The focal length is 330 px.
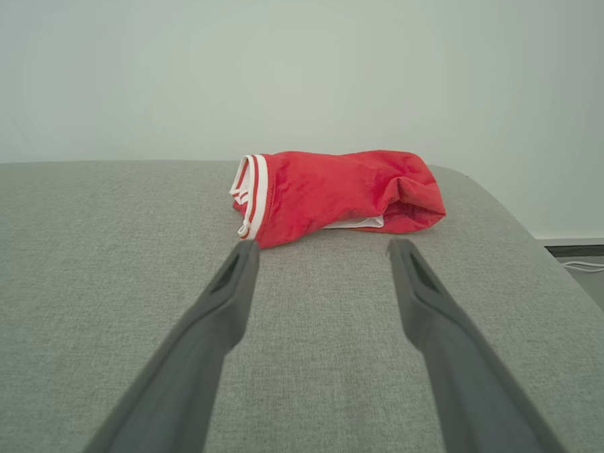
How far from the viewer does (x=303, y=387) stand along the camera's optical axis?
0.653 ft

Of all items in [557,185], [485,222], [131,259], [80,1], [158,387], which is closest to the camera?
[158,387]

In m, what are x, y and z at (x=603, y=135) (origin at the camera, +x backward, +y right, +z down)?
(-0.634, 0.608, -0.184)

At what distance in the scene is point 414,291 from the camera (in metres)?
0.083

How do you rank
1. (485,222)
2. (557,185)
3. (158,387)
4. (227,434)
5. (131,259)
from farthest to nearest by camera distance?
(557,185)
(485,222)
(131,259)
(227,434)
(158,387)

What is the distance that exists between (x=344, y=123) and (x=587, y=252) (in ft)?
2.456

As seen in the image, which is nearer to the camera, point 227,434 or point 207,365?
point 207,365

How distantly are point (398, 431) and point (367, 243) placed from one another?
0.155m

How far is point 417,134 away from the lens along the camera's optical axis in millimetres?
612

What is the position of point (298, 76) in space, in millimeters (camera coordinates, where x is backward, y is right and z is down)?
(-544, -6, -247)

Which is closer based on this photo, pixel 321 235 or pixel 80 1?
pixel 321 235

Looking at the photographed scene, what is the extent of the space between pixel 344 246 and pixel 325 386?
0.419 feet

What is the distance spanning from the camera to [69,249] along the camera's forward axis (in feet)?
0.929

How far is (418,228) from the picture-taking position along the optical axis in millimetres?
310

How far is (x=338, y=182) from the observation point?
0.964 ft

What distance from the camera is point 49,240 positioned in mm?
292

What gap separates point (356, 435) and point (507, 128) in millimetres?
645

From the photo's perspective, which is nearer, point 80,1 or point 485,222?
point 485,222

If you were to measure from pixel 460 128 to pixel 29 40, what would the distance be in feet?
2.398

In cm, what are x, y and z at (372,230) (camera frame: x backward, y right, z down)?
(-31.3, 6.6, 0.4)

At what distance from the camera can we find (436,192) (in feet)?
0.998

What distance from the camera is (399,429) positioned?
0.183 metres

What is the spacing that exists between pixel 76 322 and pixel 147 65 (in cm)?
44.5
